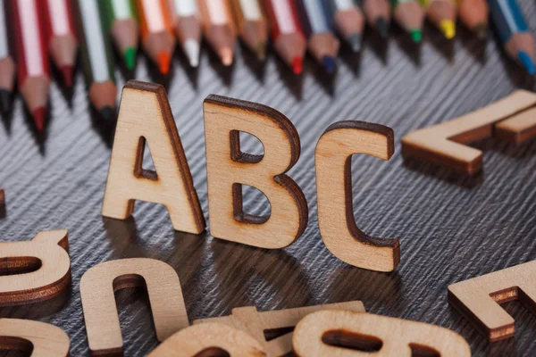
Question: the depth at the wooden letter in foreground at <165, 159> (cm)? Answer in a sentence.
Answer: From where the picture was taken, the wooden letter in foreground at <165, 159> is about 29.2 centimeters away.

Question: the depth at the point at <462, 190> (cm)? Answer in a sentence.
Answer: From where the picture was taken, the point at <462, 190> is about 30.4 centimeters away.

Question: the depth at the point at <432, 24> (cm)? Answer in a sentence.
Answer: From where the picture was taken, the point at <432, 24> is about 36.9 centimeters away.

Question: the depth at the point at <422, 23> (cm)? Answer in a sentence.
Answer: From where the picture was taken, the point at <422, 23> is about 36.9 centimeters away.

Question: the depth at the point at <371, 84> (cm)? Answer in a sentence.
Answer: From where the picture was taken, the point at <371, 84> is about 34.5 centimeters away.

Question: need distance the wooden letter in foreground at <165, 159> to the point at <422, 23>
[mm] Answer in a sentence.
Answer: Measured in 3D, the distance from the wooden letter in foreground at <165, 159> to the point at <422, 23> is 101 millimeters.

